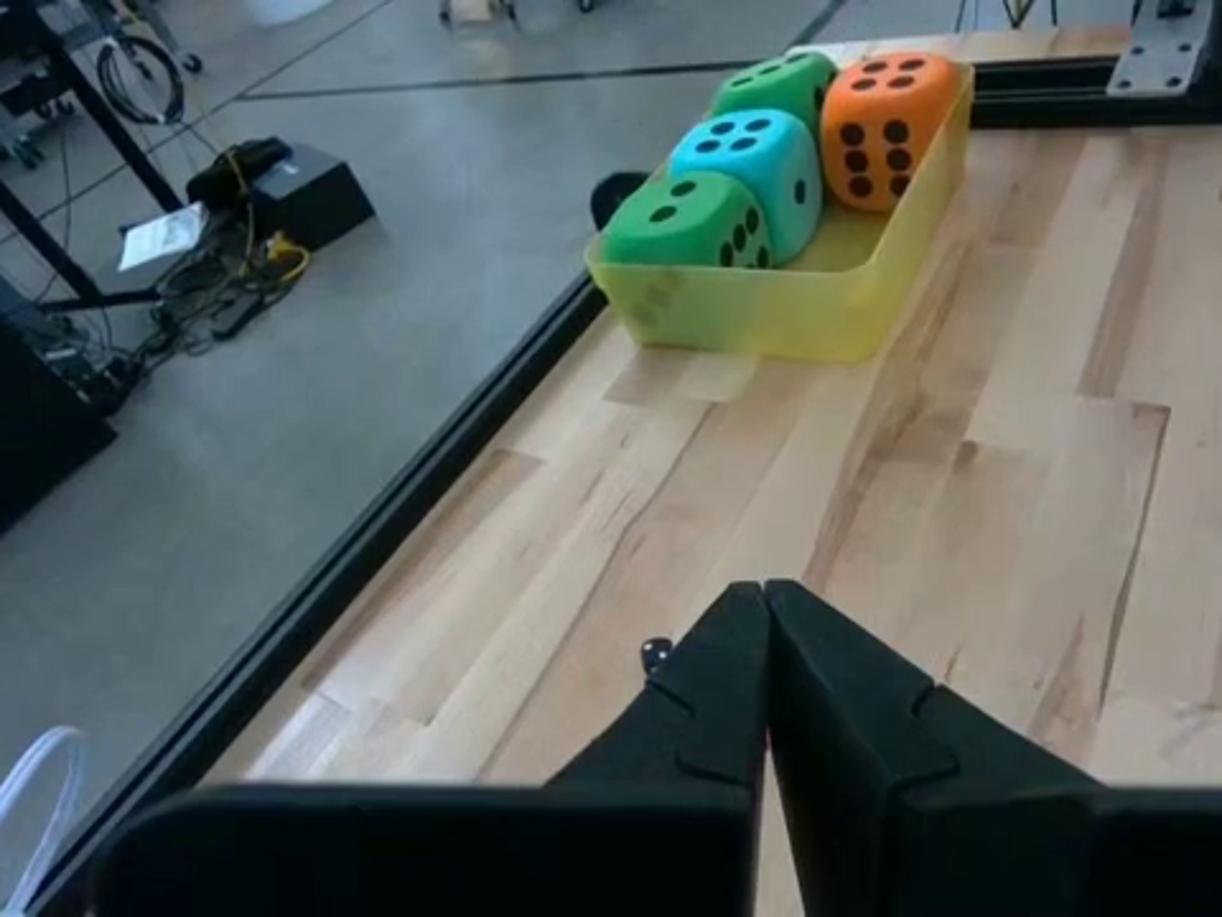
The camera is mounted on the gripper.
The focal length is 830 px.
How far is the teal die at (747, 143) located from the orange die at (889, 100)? 9.2 centimeters
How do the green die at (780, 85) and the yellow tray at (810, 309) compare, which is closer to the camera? the yellow tray
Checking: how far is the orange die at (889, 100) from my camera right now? 51.4 centimeters
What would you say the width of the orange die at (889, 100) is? 7.3 centimeters
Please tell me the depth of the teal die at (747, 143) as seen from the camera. 52.1 centimeters
